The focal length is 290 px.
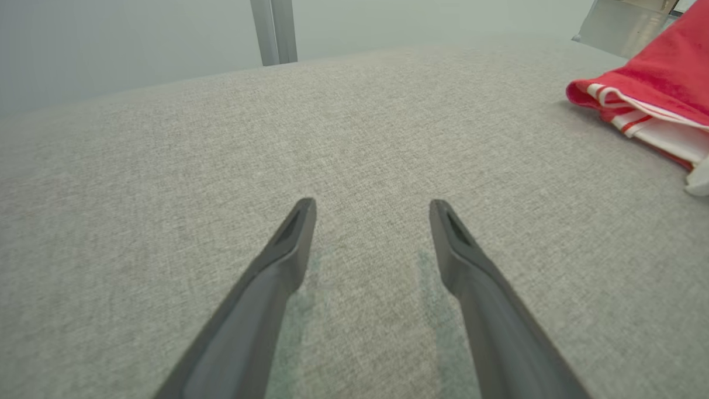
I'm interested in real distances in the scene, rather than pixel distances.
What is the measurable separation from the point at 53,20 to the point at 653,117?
0.69 metres

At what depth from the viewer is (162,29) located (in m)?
0.44

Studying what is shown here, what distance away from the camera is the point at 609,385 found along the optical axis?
9.3cm

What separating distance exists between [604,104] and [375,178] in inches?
7.52

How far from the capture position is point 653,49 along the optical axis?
21.6cm

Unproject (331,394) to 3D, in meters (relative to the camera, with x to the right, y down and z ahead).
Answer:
(-0.007, 0.060, 0.088)

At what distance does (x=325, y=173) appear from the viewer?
0.504 ft

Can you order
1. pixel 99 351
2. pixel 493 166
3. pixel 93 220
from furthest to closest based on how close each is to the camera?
pixel 493 166, pixel 93 220, pixel 99 351

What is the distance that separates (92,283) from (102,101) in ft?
0.62

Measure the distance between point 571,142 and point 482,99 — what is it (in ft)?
0.24

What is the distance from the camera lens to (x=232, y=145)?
16.9cm

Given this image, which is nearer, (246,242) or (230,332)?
(230,332)

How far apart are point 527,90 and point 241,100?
242mm

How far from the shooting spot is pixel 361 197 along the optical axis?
0.467ft

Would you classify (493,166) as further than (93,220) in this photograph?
Yes

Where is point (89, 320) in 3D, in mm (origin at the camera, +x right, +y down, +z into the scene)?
(-92, 42, 98)

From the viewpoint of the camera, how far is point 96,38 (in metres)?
0.41

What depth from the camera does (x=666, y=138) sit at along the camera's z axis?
0.18 m

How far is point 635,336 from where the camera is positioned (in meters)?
0.10

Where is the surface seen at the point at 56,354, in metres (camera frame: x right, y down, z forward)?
(-0.097, 0.051, 0.090)

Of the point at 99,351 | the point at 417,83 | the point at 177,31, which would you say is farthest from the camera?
the point at 177,31

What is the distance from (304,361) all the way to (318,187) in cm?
8.0

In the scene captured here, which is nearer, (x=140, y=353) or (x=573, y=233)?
(x=140, y=353)
